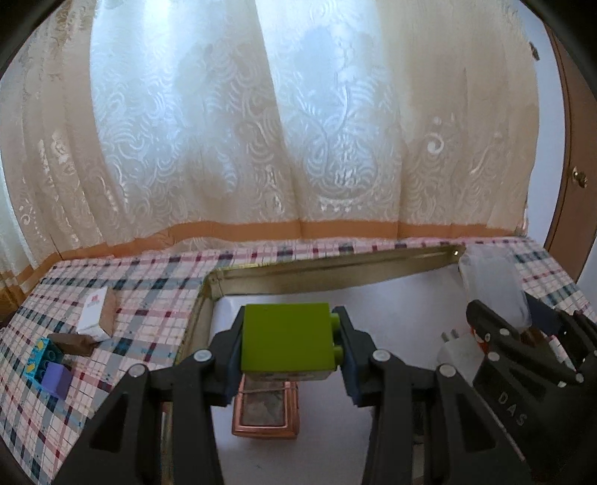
Work out how far the spot at [459, 393] is from the camera's viewpoint. A rough figure will do. Tell me briefly.
Answer: 49 millimetres, roughly.
between the spot at [396, 190] and the spot at [176, 338] which is further from camera
Answer in a sentence.
Answer: The spot at [396, 190] lies farther out.
Is the spot at [356, 243] farther from the camera than the spot at [313, 160], or is it the other way around? Tell me briefly.
Answer: Probably the spot at [356, 243].
depth from camera for the spot at [155, 239]
A rough figure will do. Answer in a sentence.
Answer: The depth is 336 millimetres.
Please estimate how far the spot at [396, 190] lies from the spot at [313, 160]. A rough figure will do. Answer in a sentence.
Answer: They're about 121 millimetres apart.
How far is it from the spot at [356, 243] over to the spot at [459, 393]? A rough figure will do. Answer in a sentence.
Answer: The distance is about 284 millimetres.
Estimate how far from the lens the spot at [420, 185] is. A rough figure will do. Answer in a sentence.
Answer: Its depth is about 281 millimetres.
